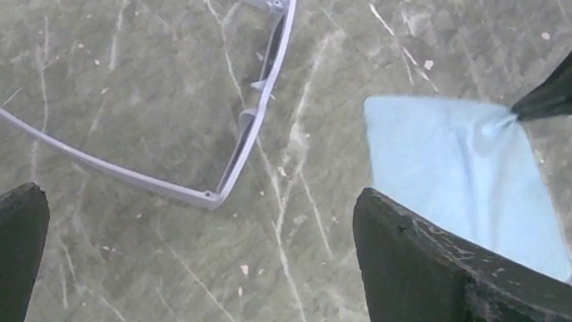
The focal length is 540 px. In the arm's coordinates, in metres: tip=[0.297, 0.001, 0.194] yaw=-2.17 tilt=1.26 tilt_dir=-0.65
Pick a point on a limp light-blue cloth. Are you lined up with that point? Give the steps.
Limp light-blue cloth: at (454, 167)
Going straight down, the gripper lands at: (157, 269)
Offset right in the image ≈ 0.202 m
Offset up in the image ≈ 0.074 m
Image right, in the arm's axes = (cos(yaw), sin(yaw)) = (cos(-2.17), sin(-2.17)) = (-0.564, -0.826)
Image up, in the arm's axes = (-sin(yaw), cos(yaw)) = (0.826, -0.564)
Move = offset right · image right + offset up · image up = 0.202 · (-0.564, -0.826) + 0.074 · (0.826, -0.564) = (-0.053, -0.209) m
Goal = tip + move = (0.297, 0.001) + (-0.053, -0.209) = (0.244, -0.208) m
Length of the move = √((-0.053)² + (-0.209)²) = 0.216 m
Lined up (within 0.02 m)? 0.216 ≥ 0.02, so no
